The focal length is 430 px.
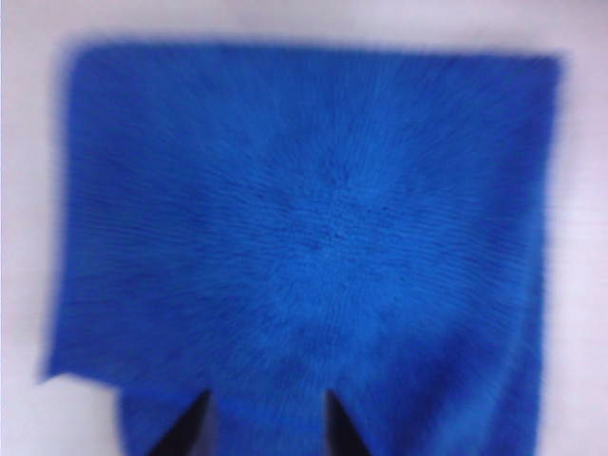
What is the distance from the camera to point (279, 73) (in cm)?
14.6

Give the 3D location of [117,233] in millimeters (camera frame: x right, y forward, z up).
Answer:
(-69, 157, -2)

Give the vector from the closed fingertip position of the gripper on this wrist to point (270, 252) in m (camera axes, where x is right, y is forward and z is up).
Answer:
(-0.005, 0.058, 0.028)

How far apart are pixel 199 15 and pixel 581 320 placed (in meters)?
0.18

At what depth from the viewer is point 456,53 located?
145 millimetres

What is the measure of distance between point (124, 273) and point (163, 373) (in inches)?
1.60

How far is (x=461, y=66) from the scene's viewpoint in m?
0.14

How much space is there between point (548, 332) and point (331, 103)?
12.1 cm

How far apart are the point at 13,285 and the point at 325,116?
13.5cm

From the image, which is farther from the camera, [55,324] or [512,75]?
[55,324]

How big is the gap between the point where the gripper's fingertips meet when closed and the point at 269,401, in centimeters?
7.3

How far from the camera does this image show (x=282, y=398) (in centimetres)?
16.3

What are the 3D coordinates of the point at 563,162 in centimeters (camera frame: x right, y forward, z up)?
(9.3, 15.9, 2.3)

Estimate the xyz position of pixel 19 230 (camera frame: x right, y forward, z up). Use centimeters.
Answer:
(-10.9, 16.4, -0.1)

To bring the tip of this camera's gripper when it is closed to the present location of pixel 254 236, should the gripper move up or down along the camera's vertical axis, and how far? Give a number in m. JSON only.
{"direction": "up", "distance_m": 0.034}

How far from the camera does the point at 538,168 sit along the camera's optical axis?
0.488ft

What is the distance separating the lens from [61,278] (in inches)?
6.49

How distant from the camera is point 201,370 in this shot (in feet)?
0.53

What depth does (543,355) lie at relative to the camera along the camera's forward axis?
164 millimetres

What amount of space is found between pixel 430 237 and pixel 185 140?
9.2 centimetres

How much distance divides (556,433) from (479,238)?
92mm

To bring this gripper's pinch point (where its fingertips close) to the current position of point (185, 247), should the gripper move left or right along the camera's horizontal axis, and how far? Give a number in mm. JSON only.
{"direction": "left", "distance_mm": 35}

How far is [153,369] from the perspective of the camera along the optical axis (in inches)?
6.41
